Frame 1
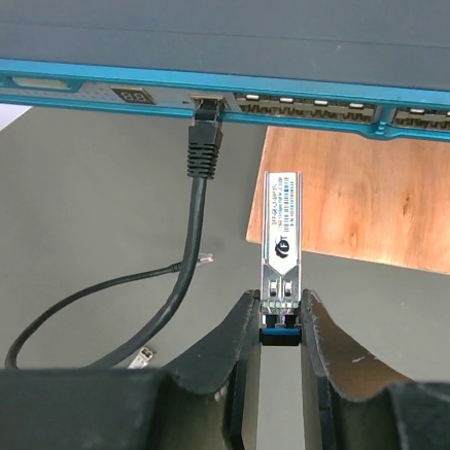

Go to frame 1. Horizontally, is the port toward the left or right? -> right
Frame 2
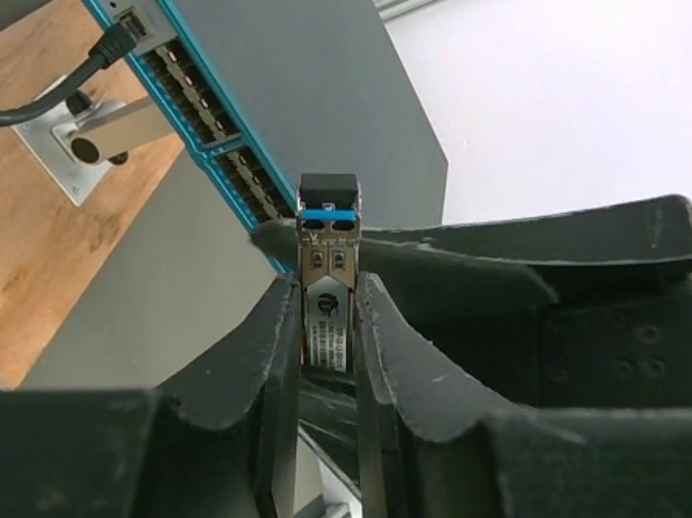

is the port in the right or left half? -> left
